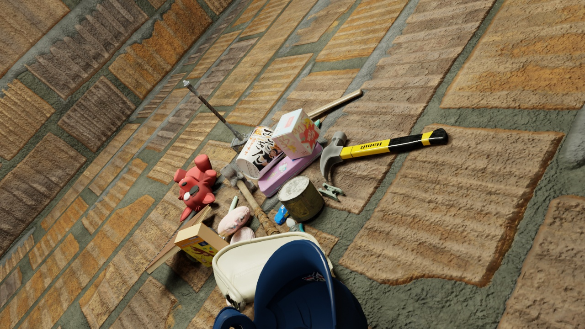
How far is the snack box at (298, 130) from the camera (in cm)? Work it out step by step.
Edges: (281, 117), (312, 152)
Actual span ≈ 13.0 cm
Apparent span = √((312 - 281)² + (152 - 117)²) = 47 px
Focal length ≈ 420 px
Depth = focal length · actual span / apparent span = 420 · 13.0 / 47 = 116.2 cm
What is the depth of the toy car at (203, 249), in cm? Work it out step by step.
Edges: (213, 229), (195, 259)
Actual span ≈ 10.0 cm
Apparent span = √((213 - 195)² + (259 - 229)²) = 35 px
Depth = focal length · actual span / apparent span = 420 · 10.0 / 35 = 120.0 cm
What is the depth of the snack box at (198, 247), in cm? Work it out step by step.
Edges: (176, 237), (211, 265)
Actual span ≈ 12.1 cm
Apparent span = √((211 - 176)² + (265 - 237)²) = 45 px
Depth = focal length · actual span / apparent span = 420 · 12.1 / 45 = 112.9 cm
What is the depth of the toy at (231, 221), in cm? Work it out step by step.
Edges: (219, 235), (247, 207)
Actual span ≈ 10.9 cm
Apparent span = √((247 - 219)² + (235 - 207)²) = 40 px
Depth = focal length · actual span / apparent span = 420 · 10.9 / 40 = 114.5 cm
